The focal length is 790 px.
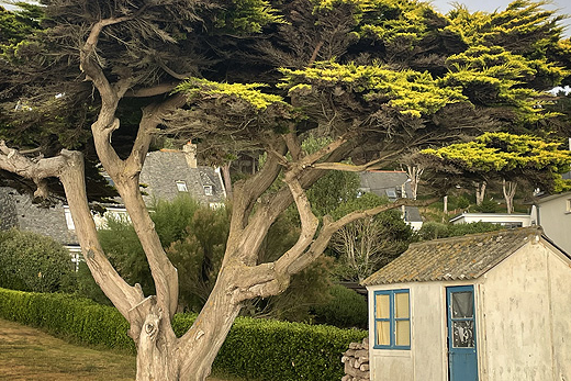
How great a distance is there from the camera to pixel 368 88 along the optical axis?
14296 millimetres

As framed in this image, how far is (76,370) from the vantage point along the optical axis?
67.8 ft

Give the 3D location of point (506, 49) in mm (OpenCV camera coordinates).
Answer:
(4539, -2883, 16138)

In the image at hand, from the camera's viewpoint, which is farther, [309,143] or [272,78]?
[309,143]

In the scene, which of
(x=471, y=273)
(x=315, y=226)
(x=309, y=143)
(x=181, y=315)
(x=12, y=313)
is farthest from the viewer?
(x=309, y=143)

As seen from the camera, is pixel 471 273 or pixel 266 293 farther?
pixel 266 293

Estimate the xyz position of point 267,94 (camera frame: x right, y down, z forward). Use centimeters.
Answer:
(-34, -177, 1463)

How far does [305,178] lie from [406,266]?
3538 mm

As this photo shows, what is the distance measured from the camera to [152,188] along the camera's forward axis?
46.6m

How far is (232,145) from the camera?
52.4 feet

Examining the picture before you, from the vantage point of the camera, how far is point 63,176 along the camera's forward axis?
707 inches

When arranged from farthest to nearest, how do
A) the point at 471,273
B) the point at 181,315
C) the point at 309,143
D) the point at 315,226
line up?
the point at 309,143
the point at 181,315
the point at 315,226
the point at 471,273

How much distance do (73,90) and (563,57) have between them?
10594 mm

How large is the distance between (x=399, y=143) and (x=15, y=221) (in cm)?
3037

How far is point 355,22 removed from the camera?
15613 millimetres

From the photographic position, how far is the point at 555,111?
57.3ft

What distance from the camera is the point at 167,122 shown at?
702 inches

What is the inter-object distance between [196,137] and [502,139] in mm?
5903

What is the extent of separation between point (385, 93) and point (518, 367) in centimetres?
520

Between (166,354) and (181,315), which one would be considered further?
(181,315)

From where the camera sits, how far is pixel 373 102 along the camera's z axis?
1433cm

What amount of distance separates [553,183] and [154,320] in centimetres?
855

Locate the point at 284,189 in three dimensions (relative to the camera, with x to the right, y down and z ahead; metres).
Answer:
(-0.01, -0.03, 18.14)
